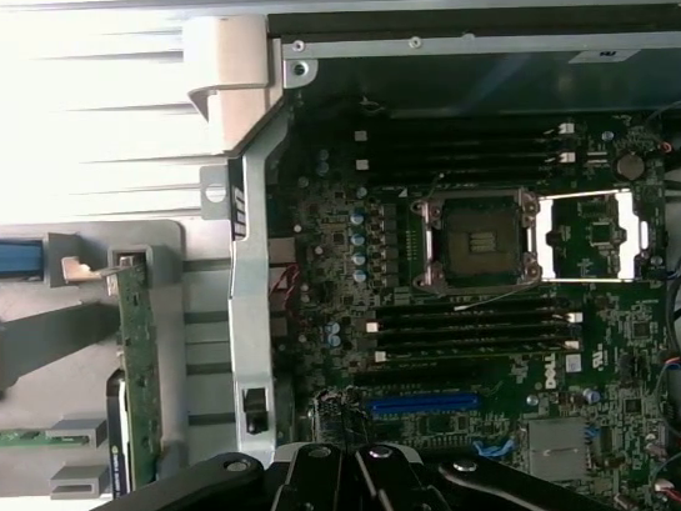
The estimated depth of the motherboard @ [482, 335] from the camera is 36.4 centimeters.
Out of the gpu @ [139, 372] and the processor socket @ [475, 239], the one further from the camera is the processor socket.
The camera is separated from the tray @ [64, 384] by 35.8 centimeters.
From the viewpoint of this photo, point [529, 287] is 36.5 centimeters away.
